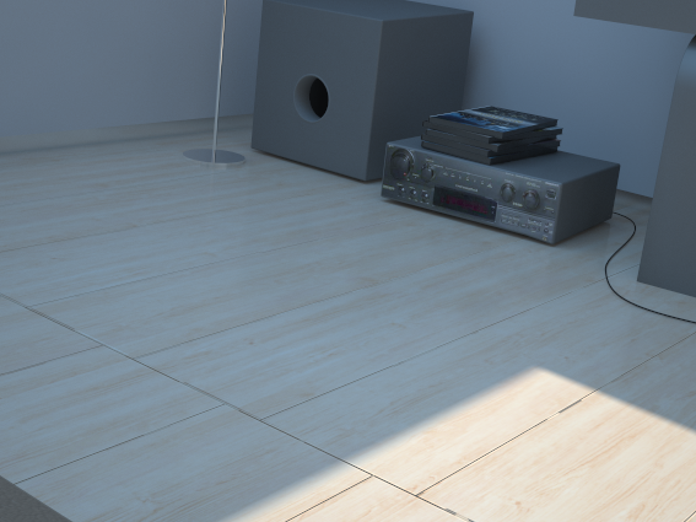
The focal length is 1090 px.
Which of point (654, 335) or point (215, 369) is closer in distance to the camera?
point (215, 369)

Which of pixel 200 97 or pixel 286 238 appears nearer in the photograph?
pixel 286 238

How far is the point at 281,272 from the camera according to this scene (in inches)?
78.5

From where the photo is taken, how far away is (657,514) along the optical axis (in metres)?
1.28

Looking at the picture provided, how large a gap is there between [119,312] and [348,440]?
20.2 inches

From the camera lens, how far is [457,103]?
293 centimetres

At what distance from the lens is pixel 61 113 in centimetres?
273

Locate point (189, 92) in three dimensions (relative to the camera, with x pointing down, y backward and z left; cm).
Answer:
(-47, -304, 44)

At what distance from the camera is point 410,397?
153 centimetres

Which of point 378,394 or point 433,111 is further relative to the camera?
point 433,111

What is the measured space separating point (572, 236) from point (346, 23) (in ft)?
2.51

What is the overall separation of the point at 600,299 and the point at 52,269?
3.25 ft

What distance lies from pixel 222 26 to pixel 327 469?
1.65 meters

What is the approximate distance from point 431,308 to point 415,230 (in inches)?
19.4

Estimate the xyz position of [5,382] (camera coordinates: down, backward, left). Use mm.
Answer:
(157, -1450, 445)

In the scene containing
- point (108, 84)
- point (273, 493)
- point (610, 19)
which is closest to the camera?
point (273, 493)

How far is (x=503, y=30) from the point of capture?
2.91 m

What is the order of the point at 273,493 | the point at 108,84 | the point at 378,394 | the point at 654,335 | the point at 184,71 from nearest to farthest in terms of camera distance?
the point at 273,493 → the point at 378,394 → the point at 654,335 → the point at 108,84 → the point at 184,71

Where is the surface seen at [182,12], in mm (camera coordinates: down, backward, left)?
(-671, -2940, 448)

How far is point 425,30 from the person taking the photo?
8.95ft

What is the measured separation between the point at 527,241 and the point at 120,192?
896 mm

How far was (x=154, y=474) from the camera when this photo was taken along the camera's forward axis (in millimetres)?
1260

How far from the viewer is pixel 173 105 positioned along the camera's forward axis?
3.01 meters
